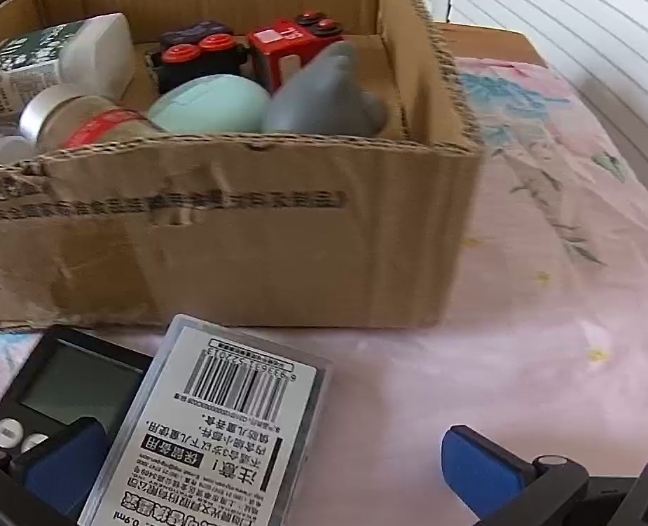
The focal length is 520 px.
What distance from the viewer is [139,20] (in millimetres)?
317

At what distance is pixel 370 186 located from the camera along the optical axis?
0.13m

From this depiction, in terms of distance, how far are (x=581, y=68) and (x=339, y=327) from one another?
421mm

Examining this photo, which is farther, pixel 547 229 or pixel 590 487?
pixel 547 229

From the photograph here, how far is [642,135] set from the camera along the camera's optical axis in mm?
378

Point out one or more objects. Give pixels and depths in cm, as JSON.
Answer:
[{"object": "barcode label", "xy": [217, 442], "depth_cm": 13.9}, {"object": "white bottle", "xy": [49, 57], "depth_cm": 22.3}, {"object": "cardboard box", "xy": [154, 239], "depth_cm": 14.2}, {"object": "black digital timer", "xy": [70, 393], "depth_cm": 15.1}]

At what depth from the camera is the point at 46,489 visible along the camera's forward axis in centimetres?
8.8

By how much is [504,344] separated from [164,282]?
0.384 feet

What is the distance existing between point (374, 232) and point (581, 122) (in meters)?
0.22

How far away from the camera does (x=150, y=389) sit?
0.472ft

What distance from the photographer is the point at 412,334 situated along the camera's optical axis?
7.03 inches

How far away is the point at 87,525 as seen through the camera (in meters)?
0.12

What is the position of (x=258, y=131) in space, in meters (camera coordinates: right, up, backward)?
(-0.027, 0.055, -0.212)

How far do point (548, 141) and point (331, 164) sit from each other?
19.0 centimetres

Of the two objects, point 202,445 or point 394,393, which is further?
point 394,393

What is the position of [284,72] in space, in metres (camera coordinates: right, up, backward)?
(-0.019, 0.096, -0.251)

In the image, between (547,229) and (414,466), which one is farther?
(547,229)

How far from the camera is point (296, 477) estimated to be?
0.14m
